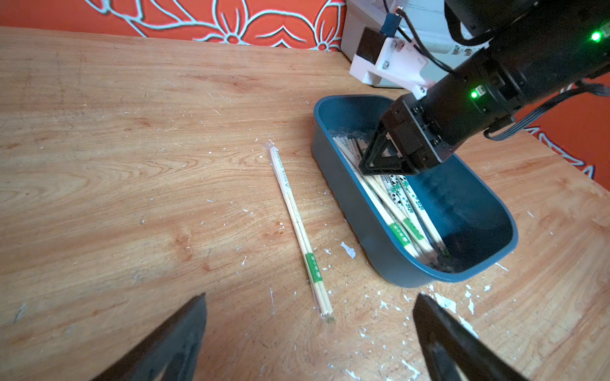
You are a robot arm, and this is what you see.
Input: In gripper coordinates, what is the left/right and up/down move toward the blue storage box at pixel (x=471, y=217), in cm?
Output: right 20.3 / down 6.5
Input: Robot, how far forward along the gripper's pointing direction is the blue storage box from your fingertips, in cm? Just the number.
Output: 15.6
